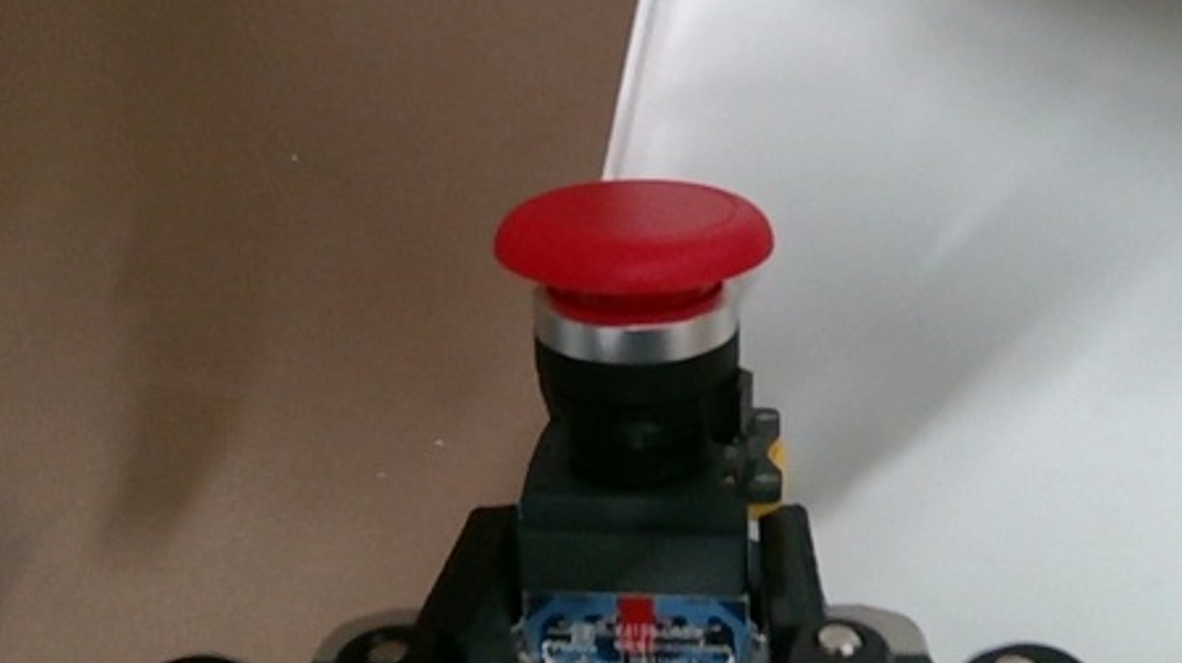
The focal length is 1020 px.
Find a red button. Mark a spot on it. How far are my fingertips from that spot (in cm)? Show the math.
Where the fingertips would meet: at (636, 559), depth ≈ 16.4 cm
Red button: at (625, 251), depth ≈ 13.3 cm
Ahead = object depth − fingertip depth = 13.3 − 16.4 = -3.1 cm
Right of the fingertips ≈ 0.1 cm
Down from the fingertips ≈ -5.2 cm
Total distance = √(ahead² + right² + down²) = √((-3.1)² + 0.1² + (-5.2)²) = 6.1 cm
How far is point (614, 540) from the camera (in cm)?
13.9
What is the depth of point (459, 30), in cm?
32.2
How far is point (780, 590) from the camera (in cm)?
13.1
